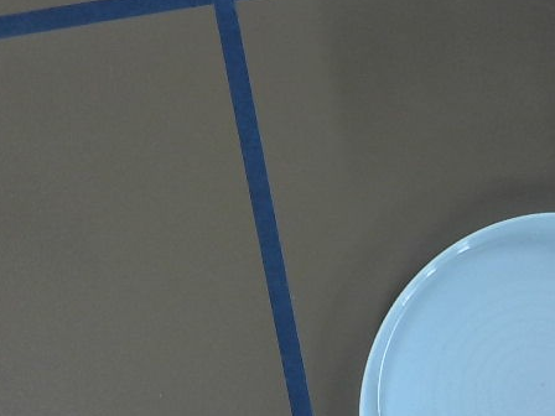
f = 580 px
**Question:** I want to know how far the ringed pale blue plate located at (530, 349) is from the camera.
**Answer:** roughly 295mm

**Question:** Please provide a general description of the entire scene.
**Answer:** A pale blue round plate with faint concentric rings lies partly in view at the lower right. It rests on a dull brownish-grey surface marked with dark blue lines, one running down the middle and another meeting it near the top left. No gripper fingers are visible.

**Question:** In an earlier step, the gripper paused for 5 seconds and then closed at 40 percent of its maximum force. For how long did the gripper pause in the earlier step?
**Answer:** 5 seconds

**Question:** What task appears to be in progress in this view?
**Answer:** Unclear; possibly handling a plate

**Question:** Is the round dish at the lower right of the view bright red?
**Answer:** No, the round dish is pale blue.

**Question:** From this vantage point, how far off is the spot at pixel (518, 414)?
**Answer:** roughly 297mm

